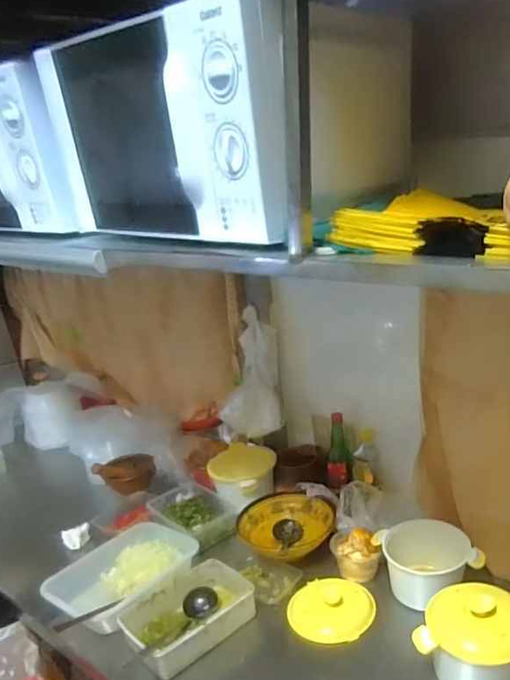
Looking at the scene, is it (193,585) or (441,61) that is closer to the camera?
(193,585)

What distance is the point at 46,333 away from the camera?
2.45 metres

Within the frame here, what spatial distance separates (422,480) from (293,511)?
1.128 ft

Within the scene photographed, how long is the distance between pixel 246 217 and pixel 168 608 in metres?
0.80

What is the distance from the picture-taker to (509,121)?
4.160 feet

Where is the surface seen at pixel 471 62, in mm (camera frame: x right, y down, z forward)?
(479, -587, 1251)

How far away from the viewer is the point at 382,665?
87.0cm

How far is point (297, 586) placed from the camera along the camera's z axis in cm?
109.8

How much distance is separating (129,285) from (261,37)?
1.16 m

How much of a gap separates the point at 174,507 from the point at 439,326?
851 mm

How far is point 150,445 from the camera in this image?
1625 millimetres

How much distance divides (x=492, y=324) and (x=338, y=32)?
553 mm

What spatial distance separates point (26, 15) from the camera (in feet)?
5.42

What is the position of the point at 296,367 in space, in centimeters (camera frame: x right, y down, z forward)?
(12.3, 8.7, 154.4)

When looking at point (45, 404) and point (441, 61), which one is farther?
point (45, 404)

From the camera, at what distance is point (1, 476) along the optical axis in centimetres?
186.8

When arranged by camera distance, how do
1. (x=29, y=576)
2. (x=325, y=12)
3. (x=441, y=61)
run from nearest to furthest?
(x=325, y=12)
(x=441, y=61)
(x=29, y=576)

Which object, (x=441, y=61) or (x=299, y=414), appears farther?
(x=299, y=414)

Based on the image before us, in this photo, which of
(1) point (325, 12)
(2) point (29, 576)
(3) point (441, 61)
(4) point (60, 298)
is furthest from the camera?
(4) point (60, 298)

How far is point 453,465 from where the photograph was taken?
1.13m

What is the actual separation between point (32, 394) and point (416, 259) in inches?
72.16

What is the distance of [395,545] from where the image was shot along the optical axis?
1110 mm

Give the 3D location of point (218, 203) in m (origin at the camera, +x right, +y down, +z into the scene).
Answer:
(-0.040, -0.165, 0.756)
